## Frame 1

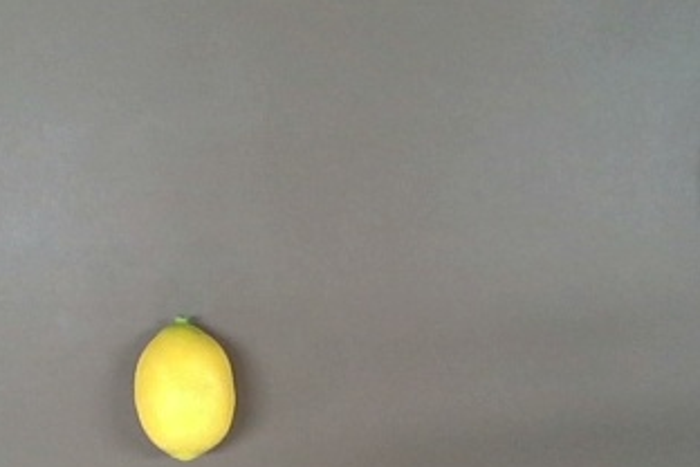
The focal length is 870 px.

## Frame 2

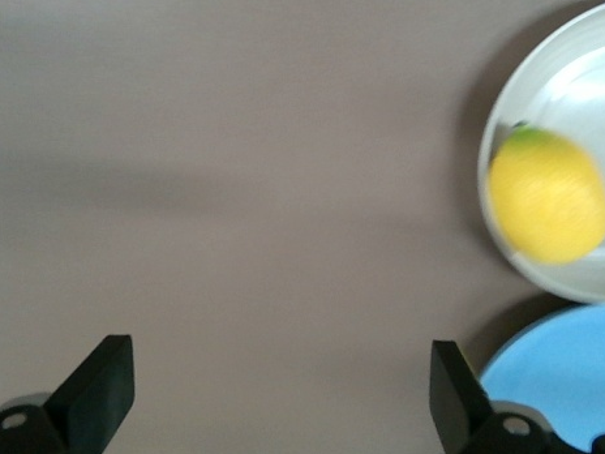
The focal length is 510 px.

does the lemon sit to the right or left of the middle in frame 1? left
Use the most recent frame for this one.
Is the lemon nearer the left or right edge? right
